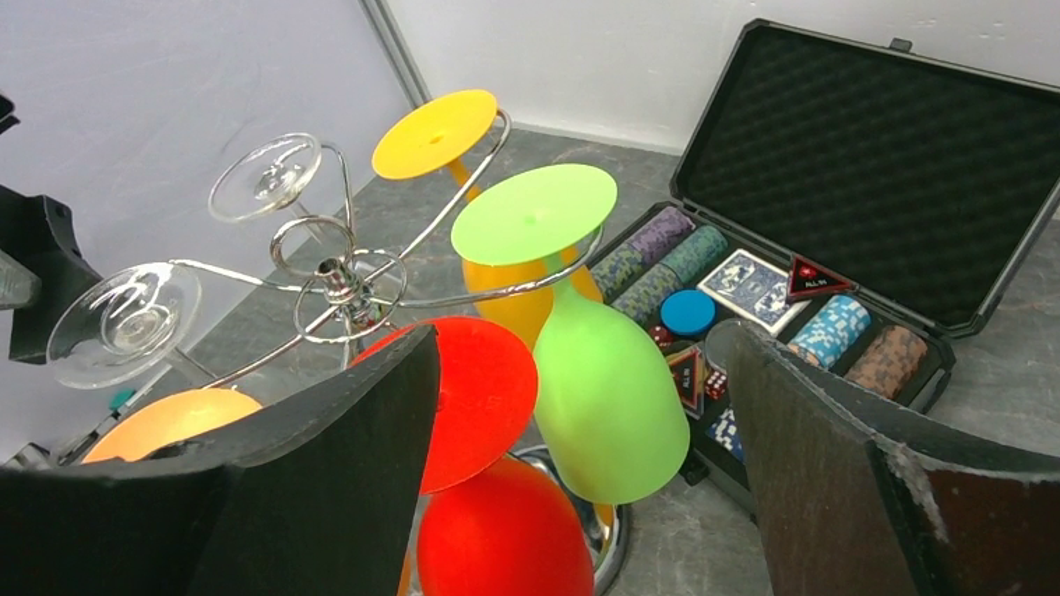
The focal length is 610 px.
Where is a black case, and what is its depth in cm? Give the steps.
Location: (881, 161)
Endpoints: (704, 114), (1021, 259)
Span in the image = sqrt((1021 - 704)^2 + (259 - 114)^2) = 349 px
Physical span: about 32.8 cm
Distance from the camera = focal length * physical span / span in the image = 610 * 32.8 / 349 = 57.3 cm
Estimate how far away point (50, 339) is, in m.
0.331
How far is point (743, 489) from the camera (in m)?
0.447
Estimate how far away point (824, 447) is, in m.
0.088
